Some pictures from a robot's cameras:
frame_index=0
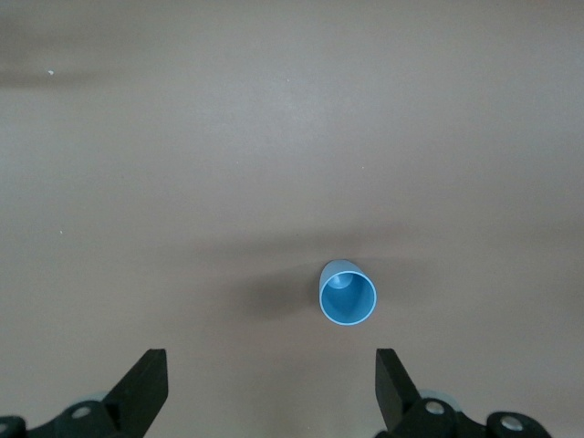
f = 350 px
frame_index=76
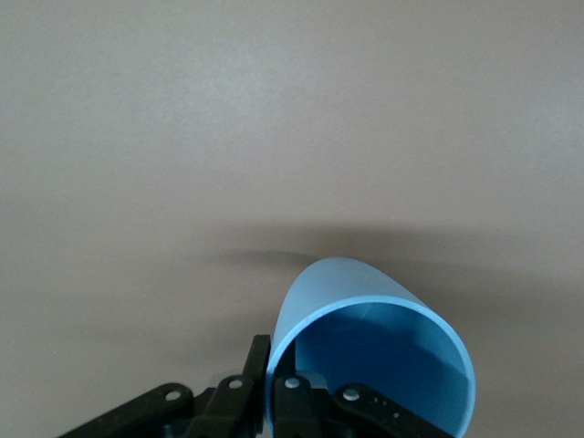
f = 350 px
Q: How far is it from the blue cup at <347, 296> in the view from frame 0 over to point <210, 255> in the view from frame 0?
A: 23.0 centimeters
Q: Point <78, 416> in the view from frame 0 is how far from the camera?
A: 10.1 centimeters
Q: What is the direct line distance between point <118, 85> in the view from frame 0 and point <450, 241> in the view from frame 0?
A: 57.2 centimeters
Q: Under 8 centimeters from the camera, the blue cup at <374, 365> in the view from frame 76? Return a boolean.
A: false
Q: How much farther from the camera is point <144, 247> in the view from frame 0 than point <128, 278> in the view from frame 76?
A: 32.3 centimeters
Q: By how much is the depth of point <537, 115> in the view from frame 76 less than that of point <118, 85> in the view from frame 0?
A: 29.9 centimeters
